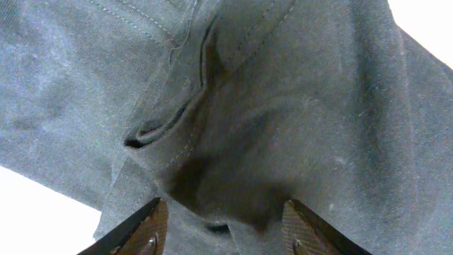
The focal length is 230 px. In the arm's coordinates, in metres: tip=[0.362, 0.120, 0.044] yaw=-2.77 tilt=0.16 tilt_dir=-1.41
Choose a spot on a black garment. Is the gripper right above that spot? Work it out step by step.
Black garment: pixel (267, 101)
Spot straight below the gripper: (223, 191)
Error right in the image ~ 0.020 m
Error up in the image ~ 0.043 m
Image right, in the arm's axes = (cos(yaw), sin(yaw)) = (cos(-2.77), sin(-2.77)) = (-0.932, -0.363)
Image up, in the arm's axes = (-sin(yaw), cos(yaw)) = (0.363, -0.932)
Move = error right * image right + error up * image up = 0.020 * (-0.932, -0.363) + 0.043 * (0.363, -0.932) = (-0.003, -0.047) m
Target = tip + move = (0.362, 0.120) + (-0.003, -0.047) = (0.359, 0.073) m
Distance to move = sqrt((-0.003)**2 + (-0.047)**2) = 0.047 m
Lined up (within 0.02 m)? 0.047 >= 0.02, so no
